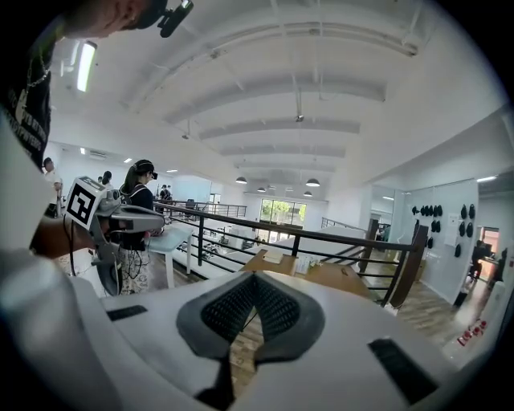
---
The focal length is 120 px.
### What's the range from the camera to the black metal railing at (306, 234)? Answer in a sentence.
It's about 127 cm away.

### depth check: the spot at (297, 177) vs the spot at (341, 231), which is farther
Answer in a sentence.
The spot at (297, 177) is further.

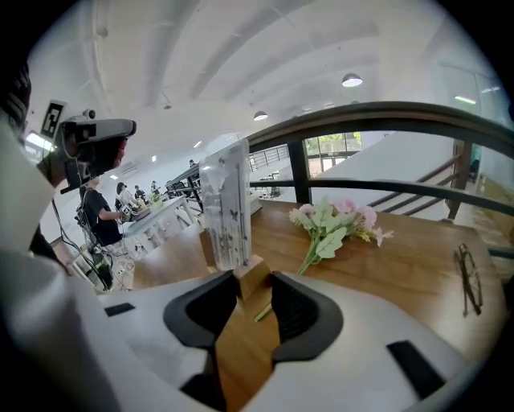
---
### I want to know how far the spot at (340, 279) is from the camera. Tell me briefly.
16 cm, roughly.

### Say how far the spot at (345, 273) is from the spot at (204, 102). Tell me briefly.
Looks like 578 cm.

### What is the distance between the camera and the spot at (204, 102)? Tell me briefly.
Roughly 353 cm from the viewpoint.

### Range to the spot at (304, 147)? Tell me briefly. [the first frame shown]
Estimated at 449 cm.

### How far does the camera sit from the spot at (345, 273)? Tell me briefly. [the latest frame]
Approximately 17 cm.

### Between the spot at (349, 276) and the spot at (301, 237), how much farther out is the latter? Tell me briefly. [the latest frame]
12 cm.

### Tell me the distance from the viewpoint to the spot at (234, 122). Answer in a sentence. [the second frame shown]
It's about 469 cm away.

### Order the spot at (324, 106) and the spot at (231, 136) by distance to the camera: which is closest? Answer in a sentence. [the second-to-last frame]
That's the spot at (324, 106).

